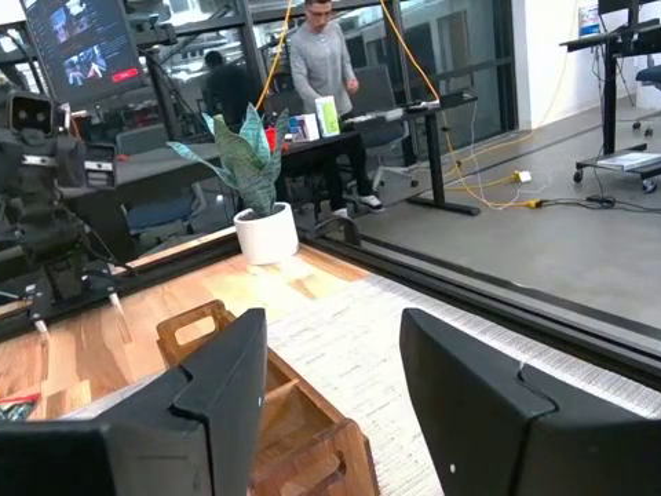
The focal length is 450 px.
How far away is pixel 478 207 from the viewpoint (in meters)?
3.176

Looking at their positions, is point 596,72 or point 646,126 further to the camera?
point 596,72

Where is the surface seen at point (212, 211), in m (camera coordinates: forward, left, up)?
(3.474, 0.930, 0.287)

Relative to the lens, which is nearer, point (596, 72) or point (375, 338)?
point (375, 338)

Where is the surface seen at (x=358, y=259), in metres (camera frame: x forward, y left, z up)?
(0.631, -0.038, -0.016)

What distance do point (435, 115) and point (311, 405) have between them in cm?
306.3

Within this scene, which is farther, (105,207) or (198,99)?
(198,99)

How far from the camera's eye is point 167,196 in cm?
105.4

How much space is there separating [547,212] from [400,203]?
1.118 m

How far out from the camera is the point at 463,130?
4.554m

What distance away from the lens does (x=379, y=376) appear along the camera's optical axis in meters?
0.395

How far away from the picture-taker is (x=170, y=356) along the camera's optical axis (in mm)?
408

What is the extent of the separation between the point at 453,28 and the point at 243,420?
479.5cm

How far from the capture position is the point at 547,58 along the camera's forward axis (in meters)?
4.460

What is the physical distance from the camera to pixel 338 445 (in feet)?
0.814

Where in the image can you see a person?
(324, 62)

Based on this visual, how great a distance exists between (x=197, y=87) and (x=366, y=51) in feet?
4.825

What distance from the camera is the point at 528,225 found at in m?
2.810
